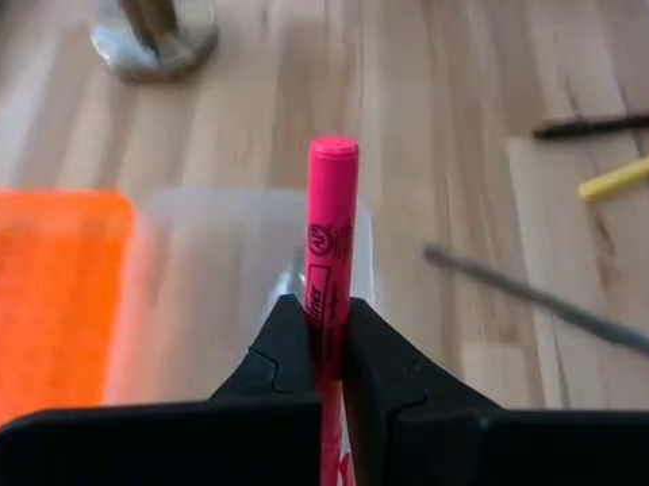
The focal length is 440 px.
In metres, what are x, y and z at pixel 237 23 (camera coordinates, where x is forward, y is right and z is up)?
(0.360, -0.073, 0.183)

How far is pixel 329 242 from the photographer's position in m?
0.09

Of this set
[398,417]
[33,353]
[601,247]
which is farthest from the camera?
[601,247]

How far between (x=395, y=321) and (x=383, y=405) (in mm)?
201

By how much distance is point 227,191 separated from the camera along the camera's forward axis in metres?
0.29

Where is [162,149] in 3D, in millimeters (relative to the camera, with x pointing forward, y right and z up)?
(308, -116, 67)

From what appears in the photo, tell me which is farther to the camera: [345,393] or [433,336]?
[433,336]

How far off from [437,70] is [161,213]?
0.760 feet

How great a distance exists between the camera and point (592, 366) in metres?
0.26

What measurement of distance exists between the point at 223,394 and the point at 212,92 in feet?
1.02

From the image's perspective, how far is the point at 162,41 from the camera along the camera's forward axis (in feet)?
1.07

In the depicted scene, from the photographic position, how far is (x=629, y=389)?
0.820 ft

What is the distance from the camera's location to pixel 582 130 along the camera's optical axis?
0.32 meters

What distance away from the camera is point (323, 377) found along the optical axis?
9.2 centimetres

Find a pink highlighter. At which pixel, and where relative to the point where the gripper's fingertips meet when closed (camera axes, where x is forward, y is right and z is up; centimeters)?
[331, 222], offset (-2.5, -0.2, 2.4)

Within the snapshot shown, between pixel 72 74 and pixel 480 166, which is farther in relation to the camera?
pixel 72 74

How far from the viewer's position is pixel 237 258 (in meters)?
0.27

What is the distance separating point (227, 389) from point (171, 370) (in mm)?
202
